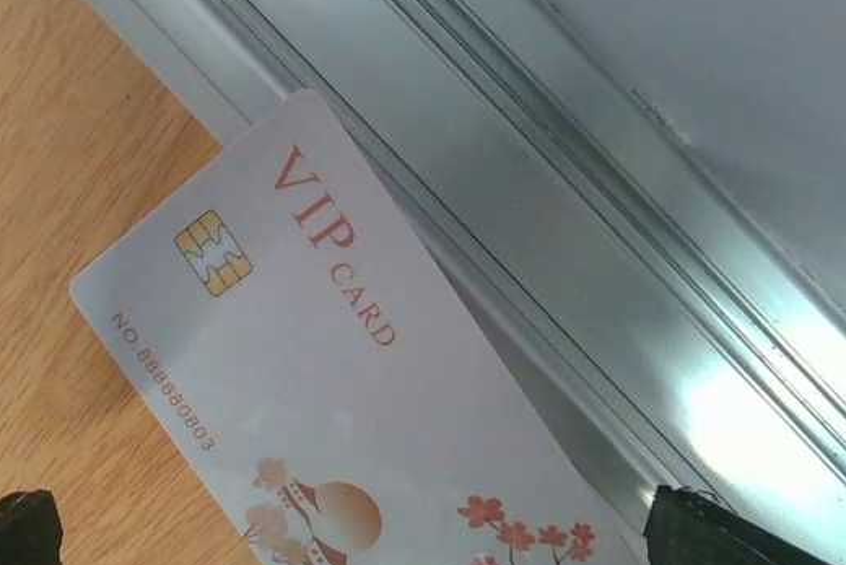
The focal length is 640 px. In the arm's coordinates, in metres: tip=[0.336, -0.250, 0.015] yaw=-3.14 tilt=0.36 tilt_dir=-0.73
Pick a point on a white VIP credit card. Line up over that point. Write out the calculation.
White VIP credit card: pixel (275, 310)
Where the gripper would land: (362, 503)
Error right in the picture ≈ -0.014 m
Error up in the picture ≈ 0.031 m
Picture right, in the arm's axes = (cos(yaw), sin(yaw)) = (cos(-3.14), sin(-3.14)) = (-1.000, -0.002)
Picture up, in the arm's axes = (-sin(yaw), cos(yaw)) = (0.002, -1.000)
Move = error right × picture right + error up × picture up = -0.014 × (-1.000, -0.002) + 0.031 × (0.002, -1.000) = (0.014, -0.031) m
Target = tip + move = (0.336, -0.250) + (0.014, -0.031) = (0.350, -0.281) m
Distance to move = √(0.014² + (-0.031)²) = 0.034 m
Already lined up (within 0.02 m)? 0.034 ≥ 0.02, so no
